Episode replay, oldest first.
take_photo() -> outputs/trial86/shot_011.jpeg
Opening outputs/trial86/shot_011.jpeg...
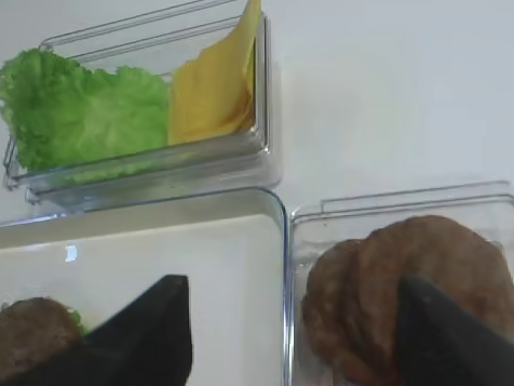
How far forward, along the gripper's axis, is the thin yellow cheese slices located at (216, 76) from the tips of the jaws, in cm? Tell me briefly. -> Approx. 30.6 cm.
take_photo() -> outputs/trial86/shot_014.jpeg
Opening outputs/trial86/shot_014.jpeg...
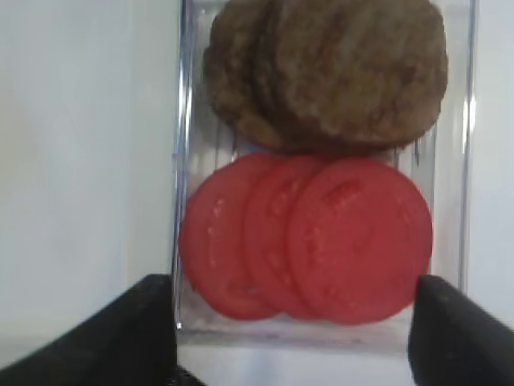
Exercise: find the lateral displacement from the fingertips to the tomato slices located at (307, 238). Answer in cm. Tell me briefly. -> Just about 0.7 cm to the right.
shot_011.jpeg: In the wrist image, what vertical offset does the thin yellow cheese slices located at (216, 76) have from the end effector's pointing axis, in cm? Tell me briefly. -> Estimate: 1.2 cm up.
